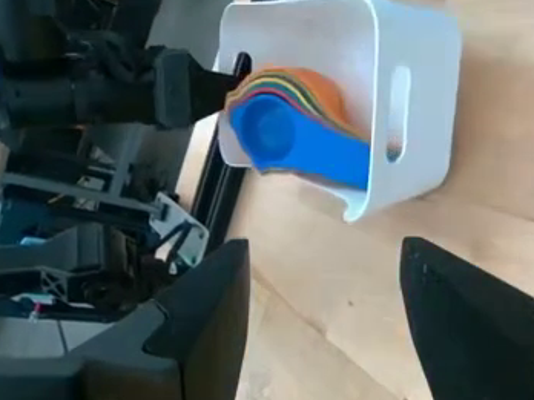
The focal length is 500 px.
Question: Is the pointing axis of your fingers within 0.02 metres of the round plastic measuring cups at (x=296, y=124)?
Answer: no

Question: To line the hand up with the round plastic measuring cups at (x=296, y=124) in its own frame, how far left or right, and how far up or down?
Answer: right: 0.004 metres and down: 0.038 metres

